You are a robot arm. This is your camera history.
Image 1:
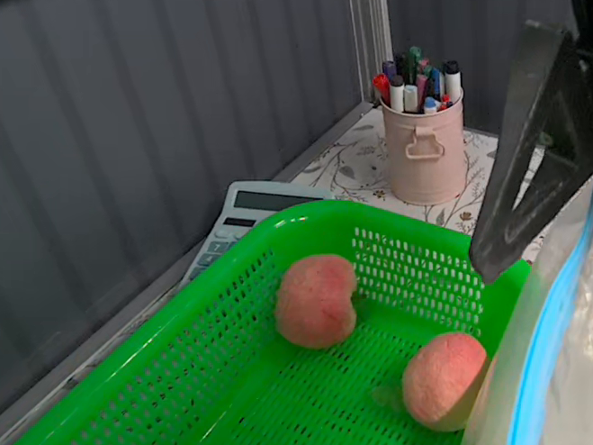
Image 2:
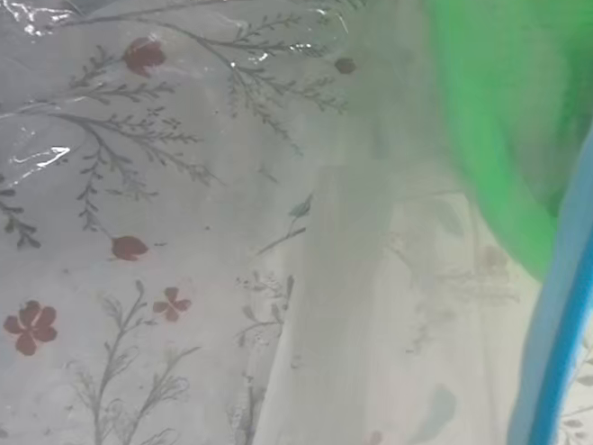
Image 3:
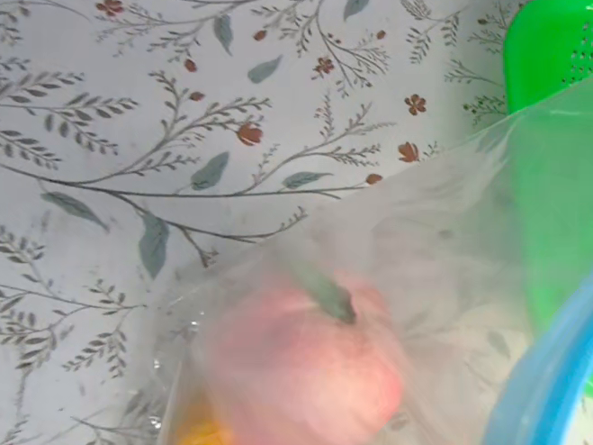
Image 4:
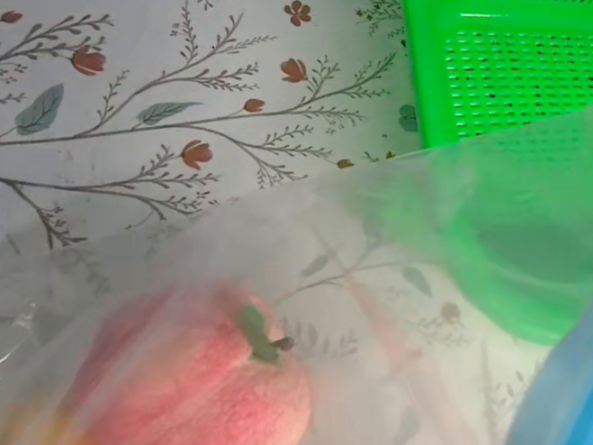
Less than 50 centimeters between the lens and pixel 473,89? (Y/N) Y
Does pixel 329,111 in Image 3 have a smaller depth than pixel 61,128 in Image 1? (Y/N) Y
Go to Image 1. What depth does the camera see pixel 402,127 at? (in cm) 65.7 centimeters
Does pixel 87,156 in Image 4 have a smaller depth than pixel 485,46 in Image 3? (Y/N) Y
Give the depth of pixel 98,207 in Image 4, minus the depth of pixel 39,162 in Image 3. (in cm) -6.7 centimeters
